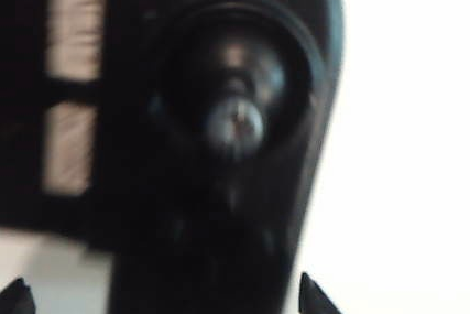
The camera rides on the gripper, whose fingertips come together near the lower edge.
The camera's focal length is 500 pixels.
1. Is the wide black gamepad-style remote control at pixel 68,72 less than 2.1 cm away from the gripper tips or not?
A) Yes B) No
B
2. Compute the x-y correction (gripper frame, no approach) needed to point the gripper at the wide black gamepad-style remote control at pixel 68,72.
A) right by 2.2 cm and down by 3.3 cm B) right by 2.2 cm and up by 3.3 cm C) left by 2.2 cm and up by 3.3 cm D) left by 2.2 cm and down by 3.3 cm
C
